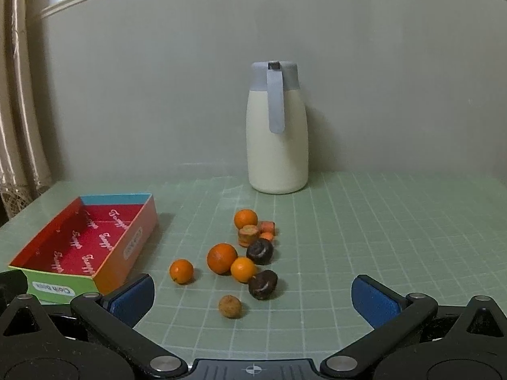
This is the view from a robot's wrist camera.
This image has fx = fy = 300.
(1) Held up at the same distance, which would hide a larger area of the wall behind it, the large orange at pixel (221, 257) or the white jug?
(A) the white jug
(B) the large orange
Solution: (A)
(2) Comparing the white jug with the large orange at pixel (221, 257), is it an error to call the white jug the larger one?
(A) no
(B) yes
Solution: (A)
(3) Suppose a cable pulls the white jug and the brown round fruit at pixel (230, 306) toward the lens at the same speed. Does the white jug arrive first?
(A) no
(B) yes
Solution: (A)
